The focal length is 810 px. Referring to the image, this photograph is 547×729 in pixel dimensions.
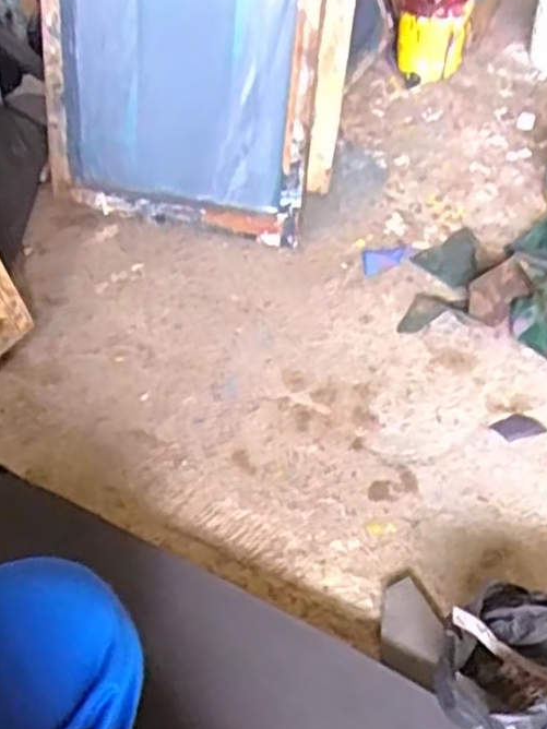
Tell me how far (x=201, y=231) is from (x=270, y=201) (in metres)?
0.10

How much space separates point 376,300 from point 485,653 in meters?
0.51

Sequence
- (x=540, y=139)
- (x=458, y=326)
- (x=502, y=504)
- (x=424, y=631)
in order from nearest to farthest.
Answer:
(x=424, y=631), (x=502, y=504), (x=458, y=326), (x=540, y=139)

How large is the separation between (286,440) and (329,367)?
0.12m

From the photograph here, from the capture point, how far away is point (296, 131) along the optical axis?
3.305 feet

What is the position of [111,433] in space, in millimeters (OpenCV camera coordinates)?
(-175, 76, 874)

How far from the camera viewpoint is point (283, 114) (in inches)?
41.53

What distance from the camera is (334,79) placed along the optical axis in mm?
1129

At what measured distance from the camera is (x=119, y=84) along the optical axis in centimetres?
109.0

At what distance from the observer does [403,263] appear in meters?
1.07

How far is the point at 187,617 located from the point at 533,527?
0.35 metres

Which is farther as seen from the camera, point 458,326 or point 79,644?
point 458,326

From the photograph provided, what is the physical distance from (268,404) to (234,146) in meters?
0.38

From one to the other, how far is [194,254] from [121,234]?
106 millimetres

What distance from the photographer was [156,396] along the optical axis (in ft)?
2.98

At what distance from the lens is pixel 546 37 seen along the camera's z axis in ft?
4.59

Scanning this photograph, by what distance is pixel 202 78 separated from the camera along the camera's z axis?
1.07 metres

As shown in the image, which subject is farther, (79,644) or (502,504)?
(502,504)

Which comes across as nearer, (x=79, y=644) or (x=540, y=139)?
(x=79, y=644)

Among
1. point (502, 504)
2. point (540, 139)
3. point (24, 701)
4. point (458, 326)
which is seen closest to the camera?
point (24, 701)

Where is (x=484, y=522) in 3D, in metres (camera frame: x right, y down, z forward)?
(0.212, 0.159, 0.798)

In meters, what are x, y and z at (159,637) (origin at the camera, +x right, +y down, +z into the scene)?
(-0.098, 0.236, 0.682)

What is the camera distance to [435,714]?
61.9cm
